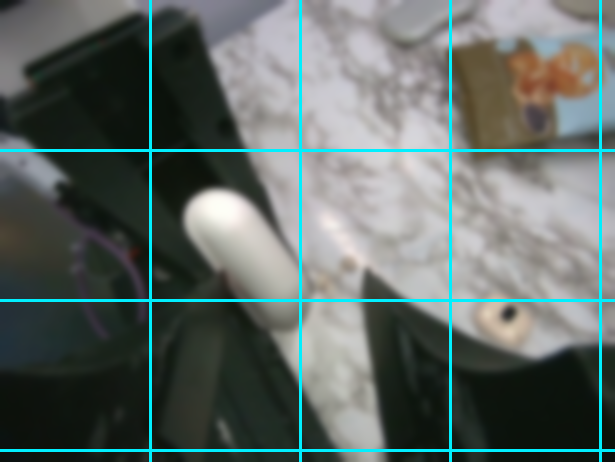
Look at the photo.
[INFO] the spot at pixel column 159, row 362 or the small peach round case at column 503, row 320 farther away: The small peach round case at column 503, row 320
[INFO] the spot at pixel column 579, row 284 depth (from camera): 41 cm
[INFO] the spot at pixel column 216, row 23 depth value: 67 cm
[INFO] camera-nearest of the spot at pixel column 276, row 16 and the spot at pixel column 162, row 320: The spot at pixel column 162, row 320
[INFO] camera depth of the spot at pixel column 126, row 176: 14 cm
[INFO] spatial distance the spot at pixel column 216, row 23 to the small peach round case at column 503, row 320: 66 cm
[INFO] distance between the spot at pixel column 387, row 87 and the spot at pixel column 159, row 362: 56 cm
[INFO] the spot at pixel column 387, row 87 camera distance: 56 cm
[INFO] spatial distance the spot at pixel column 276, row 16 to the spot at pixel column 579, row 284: 63 cm
